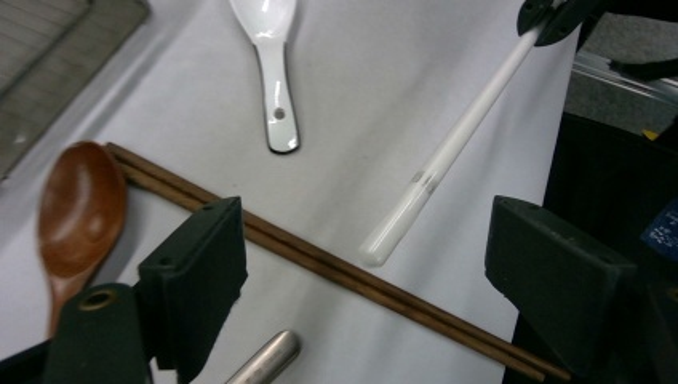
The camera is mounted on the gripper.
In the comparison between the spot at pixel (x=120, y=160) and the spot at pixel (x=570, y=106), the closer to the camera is the spot at pixel (x=120, y=160).
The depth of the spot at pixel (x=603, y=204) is twenty-three centimetres.
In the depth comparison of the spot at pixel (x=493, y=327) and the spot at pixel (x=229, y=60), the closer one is the spot at pixel (x=493, y=327).
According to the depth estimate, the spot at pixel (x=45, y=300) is sixteen centimetres from the camera.
